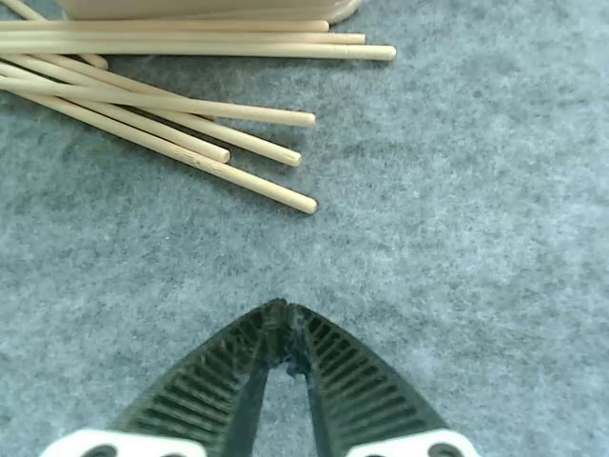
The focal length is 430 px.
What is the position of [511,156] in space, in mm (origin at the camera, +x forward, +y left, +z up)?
(159, -73, 27)

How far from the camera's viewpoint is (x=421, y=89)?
0.566 feet

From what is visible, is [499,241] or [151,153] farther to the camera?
[151,153]

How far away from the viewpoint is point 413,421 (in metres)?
0.082

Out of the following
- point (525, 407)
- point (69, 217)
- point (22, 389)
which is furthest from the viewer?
point (69, 217)

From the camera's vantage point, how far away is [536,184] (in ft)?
0.508

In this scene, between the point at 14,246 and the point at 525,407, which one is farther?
the point at 14,246

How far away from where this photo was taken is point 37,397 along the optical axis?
0.497 ft

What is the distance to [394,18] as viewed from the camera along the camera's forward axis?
0.184m

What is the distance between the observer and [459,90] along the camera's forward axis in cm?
17.0

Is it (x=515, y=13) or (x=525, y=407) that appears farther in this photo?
(x=515, y=13)

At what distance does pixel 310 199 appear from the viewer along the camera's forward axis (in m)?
0.160

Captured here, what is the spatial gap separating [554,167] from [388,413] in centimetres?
11.7

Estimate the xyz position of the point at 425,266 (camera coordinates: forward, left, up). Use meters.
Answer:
(0.150, -0.039, -0.013)

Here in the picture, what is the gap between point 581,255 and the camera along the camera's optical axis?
145 millimetres

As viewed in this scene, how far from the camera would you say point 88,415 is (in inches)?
5.80

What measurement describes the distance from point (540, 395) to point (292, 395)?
78mm

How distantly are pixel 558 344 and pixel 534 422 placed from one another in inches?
1.00

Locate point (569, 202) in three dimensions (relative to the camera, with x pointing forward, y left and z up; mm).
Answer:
(151, -89, 9)

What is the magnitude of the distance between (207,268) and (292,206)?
3.9cm

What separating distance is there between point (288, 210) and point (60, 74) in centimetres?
12.2

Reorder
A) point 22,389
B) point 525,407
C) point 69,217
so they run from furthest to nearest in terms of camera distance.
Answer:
1. point 69,217
2. point 22,389
3. point 525,407

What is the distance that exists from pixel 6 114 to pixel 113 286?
4.04 inches
